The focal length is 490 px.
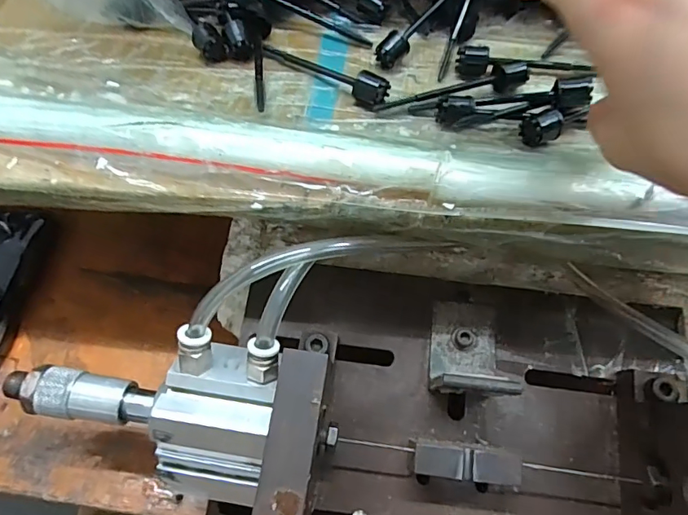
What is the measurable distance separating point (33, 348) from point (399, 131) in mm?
272

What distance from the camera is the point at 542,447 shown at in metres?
0.257

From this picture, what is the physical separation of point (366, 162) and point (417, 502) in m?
0.175

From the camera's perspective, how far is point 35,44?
28.0 centimetres

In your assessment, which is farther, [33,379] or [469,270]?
[469,270]

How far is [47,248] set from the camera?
36.7 centimetres

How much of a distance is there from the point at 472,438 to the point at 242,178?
17.9 centimetres

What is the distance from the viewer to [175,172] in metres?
0.221

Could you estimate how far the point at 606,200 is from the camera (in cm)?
20.9

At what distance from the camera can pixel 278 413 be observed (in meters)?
0.199

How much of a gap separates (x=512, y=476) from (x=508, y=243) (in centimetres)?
10.9

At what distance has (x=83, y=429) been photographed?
0.959 ft

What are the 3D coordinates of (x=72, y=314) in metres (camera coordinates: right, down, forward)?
(-0.189, 0.039, 0.339)

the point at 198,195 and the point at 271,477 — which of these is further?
the point at 198,195

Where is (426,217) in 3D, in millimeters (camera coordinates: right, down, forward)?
(37, -18, 217)

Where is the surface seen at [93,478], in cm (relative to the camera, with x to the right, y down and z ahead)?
(-14.3, 12.7, 27.9)

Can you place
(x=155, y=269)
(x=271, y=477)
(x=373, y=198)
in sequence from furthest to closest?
(x=155, y=269), (x=373, y=198), (x=271, y=477)

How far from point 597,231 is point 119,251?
1.037 feet

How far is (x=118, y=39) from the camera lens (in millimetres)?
286

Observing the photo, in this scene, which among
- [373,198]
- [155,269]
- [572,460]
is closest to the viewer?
[373,198]

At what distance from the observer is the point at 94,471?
0.923 feet

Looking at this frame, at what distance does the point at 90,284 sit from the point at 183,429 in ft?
0.626

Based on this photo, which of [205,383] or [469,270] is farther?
[469,270]
